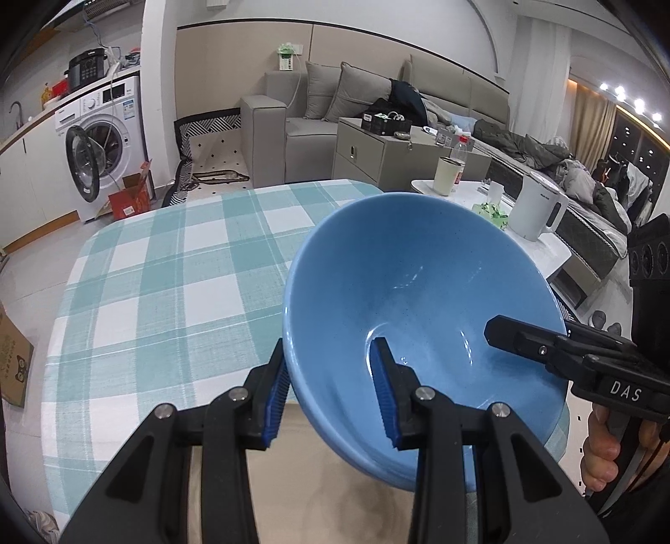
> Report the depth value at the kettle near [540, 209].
65.4 centimeters
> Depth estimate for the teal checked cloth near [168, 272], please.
32.7 centimeters
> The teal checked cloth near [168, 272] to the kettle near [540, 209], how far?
104.8 centimeters
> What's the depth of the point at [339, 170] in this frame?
123.2 centimeters
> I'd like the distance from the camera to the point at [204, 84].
133.3 centimeters
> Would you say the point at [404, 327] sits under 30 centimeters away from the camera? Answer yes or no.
yes
